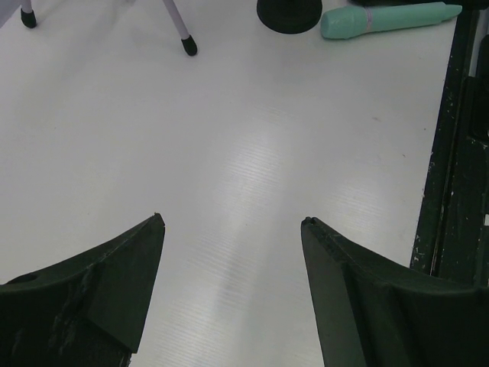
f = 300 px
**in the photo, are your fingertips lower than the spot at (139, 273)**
no

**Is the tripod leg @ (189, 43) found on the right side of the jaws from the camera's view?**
no

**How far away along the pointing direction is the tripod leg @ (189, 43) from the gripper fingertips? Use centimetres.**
38 cm

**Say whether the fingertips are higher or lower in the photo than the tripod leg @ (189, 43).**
lower

